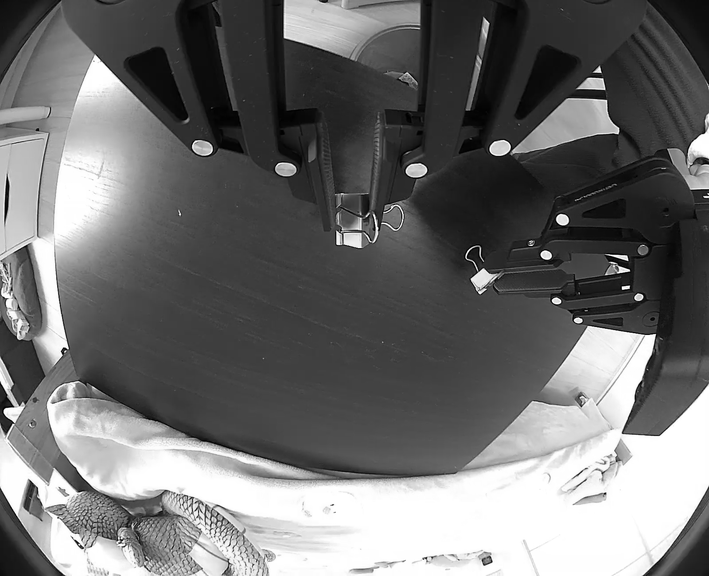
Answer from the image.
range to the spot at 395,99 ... 0.14m
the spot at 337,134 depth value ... 0.15m
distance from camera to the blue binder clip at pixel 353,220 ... 0.12m
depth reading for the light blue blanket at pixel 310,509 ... 0.27m
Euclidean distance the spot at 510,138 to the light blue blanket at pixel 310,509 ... 0.42m
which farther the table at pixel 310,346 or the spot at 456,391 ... the spot at 456,391
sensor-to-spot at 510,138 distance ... 0.06m
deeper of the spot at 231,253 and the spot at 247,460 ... the spot at 247,460
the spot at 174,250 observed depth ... 0.16m
